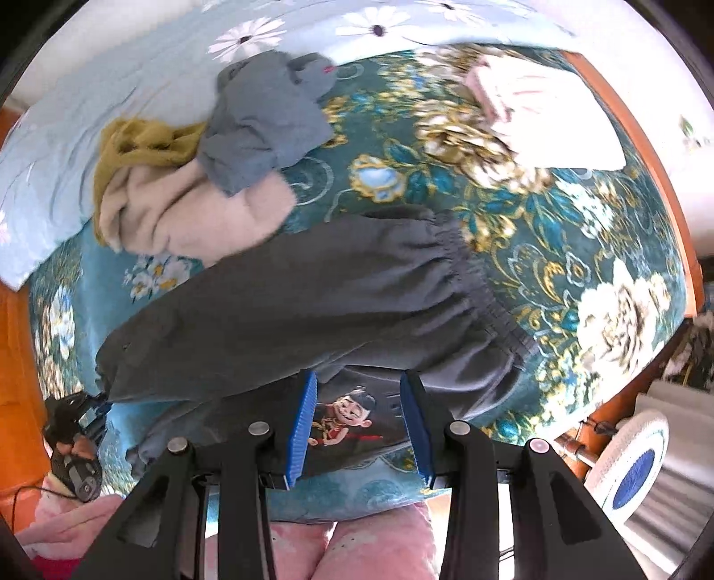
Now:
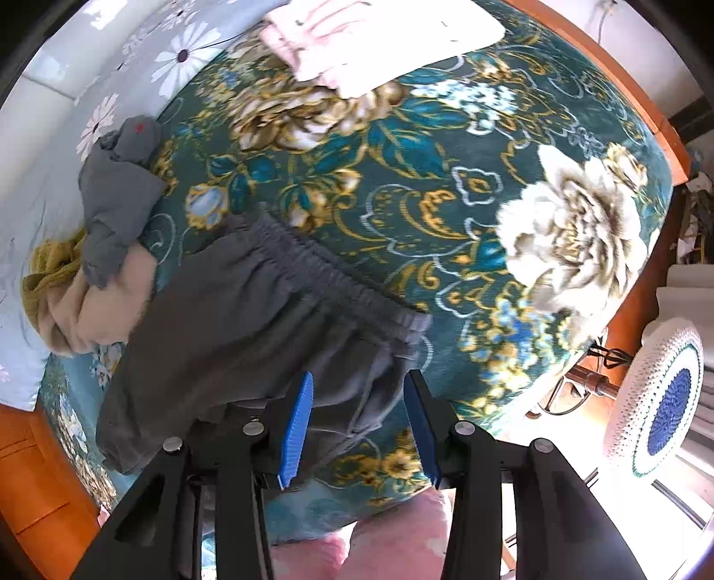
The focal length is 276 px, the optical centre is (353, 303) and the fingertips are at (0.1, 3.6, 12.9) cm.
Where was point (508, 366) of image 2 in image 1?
[558, 400]
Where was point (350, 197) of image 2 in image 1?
[506, 241]
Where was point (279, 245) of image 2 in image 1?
[458, 251]
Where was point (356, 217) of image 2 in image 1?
[505, 257]
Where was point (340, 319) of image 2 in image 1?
[486, 327]
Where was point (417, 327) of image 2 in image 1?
[532, 351]
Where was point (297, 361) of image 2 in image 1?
[449, 346]
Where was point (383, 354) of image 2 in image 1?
[509, 362]
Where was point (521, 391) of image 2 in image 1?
[558, 421]
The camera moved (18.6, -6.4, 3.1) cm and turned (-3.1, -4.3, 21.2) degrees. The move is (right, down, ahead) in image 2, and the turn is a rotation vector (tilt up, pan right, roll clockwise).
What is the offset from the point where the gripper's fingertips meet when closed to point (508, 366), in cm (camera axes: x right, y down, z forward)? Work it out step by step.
Match in image 1: (558, 400)
Lens distortion: too large to triangulate
Estimated depth ≈ 25.6 cm
Right of the camera ≈ 16.6 cm
Down from the camera ≈ 6.8 cm
Offset = (right, down, depth) − fingertips = (16.6, 6.8, 25.6) − (0.1, 3.6, 12.9) = (16.5, 3.2, 12.7) cm
Between the fingers? no
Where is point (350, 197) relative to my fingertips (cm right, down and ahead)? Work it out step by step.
Match in image 1: (506, 241)
Lens distortion: too large to triangulate
Estimated depth ≈ 27.3 cm
Right of the camera ≈ -0.3 cm
Down from the camera ≈ -11.1 cm
Offset = (right, down, depth) − fingertips = (-0.3, -11.1, 27.3) − (0.1, 3.6, 12.9) = (-0.4, -14.7, 14.4) cm
Between the fingers? no
